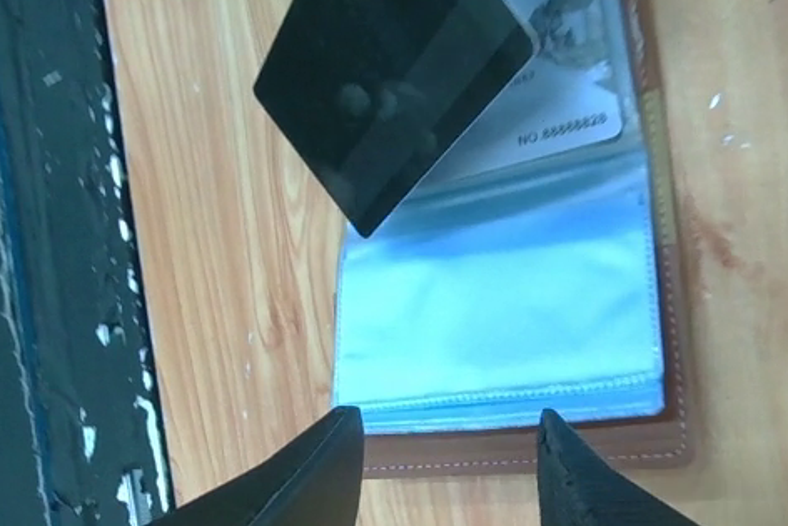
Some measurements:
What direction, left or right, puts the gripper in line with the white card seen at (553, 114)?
right
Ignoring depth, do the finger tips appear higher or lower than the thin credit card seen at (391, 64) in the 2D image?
lower
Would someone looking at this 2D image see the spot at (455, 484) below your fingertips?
yes
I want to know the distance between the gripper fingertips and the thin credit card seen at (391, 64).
0.08 meters
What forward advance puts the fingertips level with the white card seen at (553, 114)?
0.09 meters
